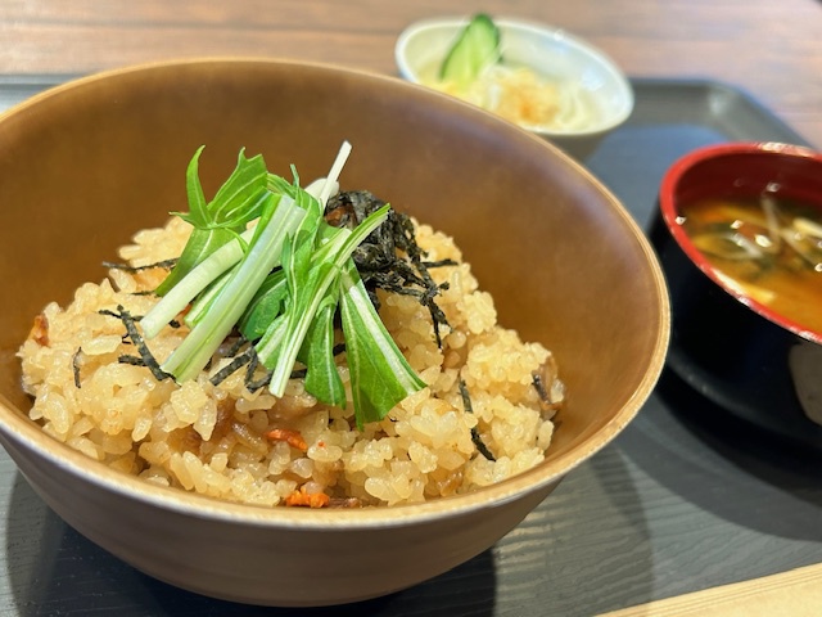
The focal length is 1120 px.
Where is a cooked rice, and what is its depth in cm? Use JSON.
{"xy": [332, 437], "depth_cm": 25.2}
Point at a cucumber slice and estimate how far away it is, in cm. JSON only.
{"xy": [472, 52], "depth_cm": 40.5}
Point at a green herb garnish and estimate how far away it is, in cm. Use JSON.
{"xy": [279, 291], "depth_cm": 25.5}
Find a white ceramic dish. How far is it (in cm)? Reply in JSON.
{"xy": [538, 58], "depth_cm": 42.8}
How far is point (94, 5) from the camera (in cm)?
42.3
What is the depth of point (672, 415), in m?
0.315
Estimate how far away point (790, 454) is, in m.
0.309
